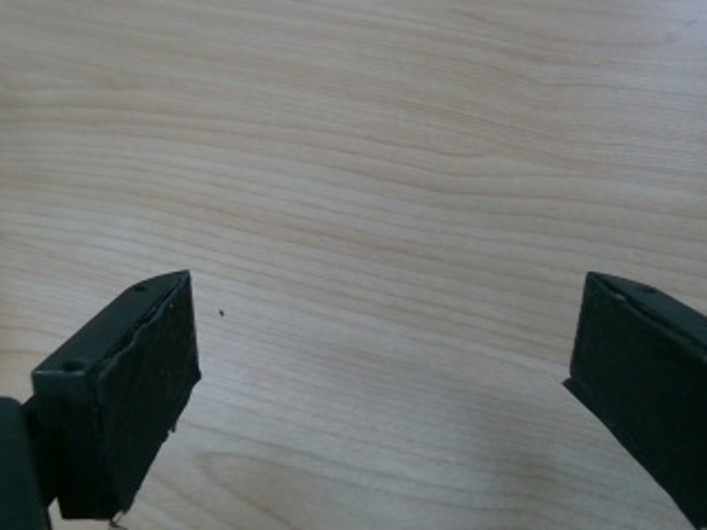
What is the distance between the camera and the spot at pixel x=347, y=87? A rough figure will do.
21 centimeters.

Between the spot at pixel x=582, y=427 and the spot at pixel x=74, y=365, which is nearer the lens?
The spot at pixel x=74, y=365.

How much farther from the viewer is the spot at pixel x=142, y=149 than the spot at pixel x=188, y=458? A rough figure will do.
7 centimeters.

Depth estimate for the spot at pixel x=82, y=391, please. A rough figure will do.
6 centimeters.

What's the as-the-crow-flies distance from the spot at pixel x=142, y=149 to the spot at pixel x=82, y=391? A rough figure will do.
16 centimeters.

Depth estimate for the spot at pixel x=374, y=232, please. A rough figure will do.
16 centimeters.

